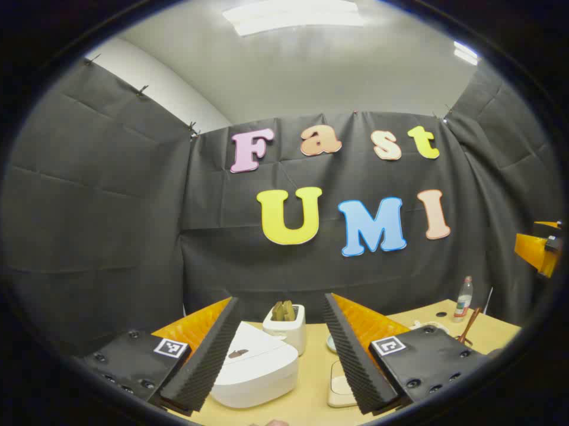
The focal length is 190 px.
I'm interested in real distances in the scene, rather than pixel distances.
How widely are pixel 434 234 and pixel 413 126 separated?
851mm

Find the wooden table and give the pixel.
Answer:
[313,402]

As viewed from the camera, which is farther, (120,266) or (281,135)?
(281,135)

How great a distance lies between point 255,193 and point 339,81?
7.091 ft

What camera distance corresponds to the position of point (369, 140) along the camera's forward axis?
1034mm

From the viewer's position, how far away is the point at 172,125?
1.15 m

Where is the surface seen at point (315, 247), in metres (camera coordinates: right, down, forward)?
(0.159, 0.204, 0.960)

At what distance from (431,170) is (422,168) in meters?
0.07

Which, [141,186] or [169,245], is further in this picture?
[169,245]

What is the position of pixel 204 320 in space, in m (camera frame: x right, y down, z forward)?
(-0.060, 0.093, 0.112)

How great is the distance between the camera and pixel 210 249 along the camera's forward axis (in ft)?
3.52

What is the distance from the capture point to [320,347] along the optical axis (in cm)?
56.1

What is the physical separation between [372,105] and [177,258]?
3.13 metres

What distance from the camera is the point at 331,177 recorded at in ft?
3.40

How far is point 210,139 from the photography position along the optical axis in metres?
1.30

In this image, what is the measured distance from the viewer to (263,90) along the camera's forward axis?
223.2cm

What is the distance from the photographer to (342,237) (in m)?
0.94

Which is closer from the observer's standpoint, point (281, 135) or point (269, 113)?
point (281, 135)
